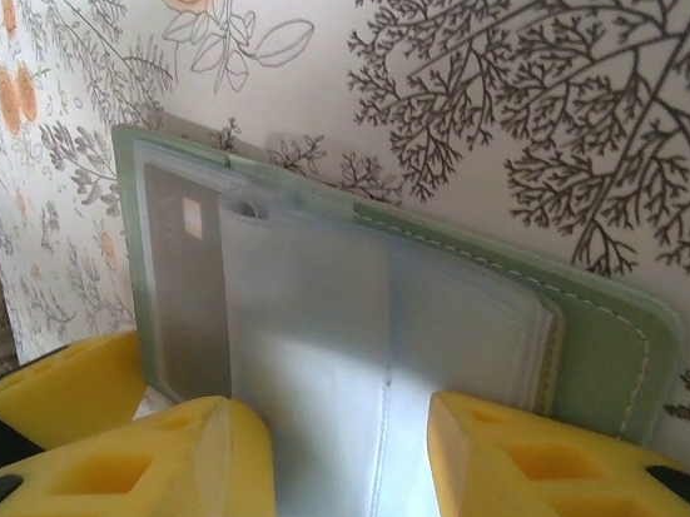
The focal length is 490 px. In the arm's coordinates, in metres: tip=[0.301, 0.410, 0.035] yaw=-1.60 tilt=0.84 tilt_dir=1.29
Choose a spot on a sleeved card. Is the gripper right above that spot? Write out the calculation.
Sleeved card: pixel (178, 294)
Spot straight below the gripper: (380, 386)
Gap right in the image ≈ -0.081 m
Gap up in the image ≈ 0.000 m
Image right, in the arm's axes = (cos(yaw), sin(yaw)) = (cos(-1.60), sin(-1.60)) = (-0.029, -1.000)
Image up, in the arm's axes = (-sin(yaw), cos(yaw)) = (1.000, -0.029)
Move = gap right × image right + gap up × image up = -0.081 × (-0.029, -1.000) + 0.000 × (1.000, -0.029) = (0.002, 0.081) m
Goal = tip + move = (0.301, 0.410) + (0.002, 0.081) = (0.303, 0.491) m
Distance to move = √(0.002² + 0.081²) = 0.081 m
Lined up (within 0.02 m)? 0.081 ≥ 0.02, so no
